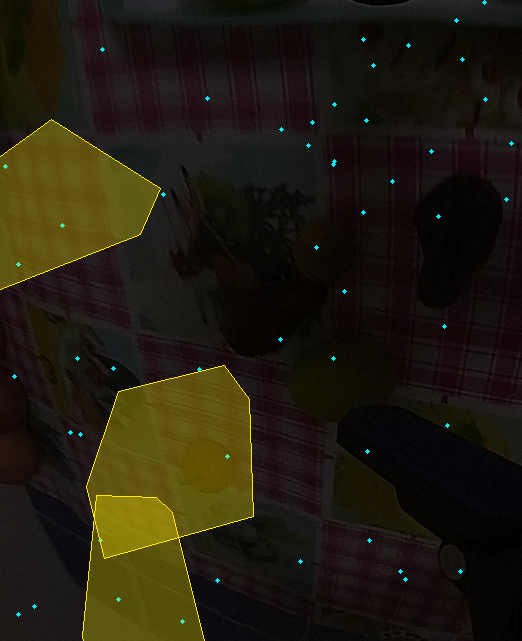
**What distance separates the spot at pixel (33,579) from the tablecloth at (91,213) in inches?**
24

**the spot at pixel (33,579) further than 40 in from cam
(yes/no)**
no

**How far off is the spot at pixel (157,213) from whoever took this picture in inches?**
10

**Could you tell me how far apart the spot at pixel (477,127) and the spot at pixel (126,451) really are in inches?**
13

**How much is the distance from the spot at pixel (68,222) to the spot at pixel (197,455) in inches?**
7

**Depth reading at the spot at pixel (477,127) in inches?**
7

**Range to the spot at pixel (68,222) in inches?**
12

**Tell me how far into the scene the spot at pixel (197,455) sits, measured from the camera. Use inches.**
13

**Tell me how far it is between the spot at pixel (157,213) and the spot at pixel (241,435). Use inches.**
6

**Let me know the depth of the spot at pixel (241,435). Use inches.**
13

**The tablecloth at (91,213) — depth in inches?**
11

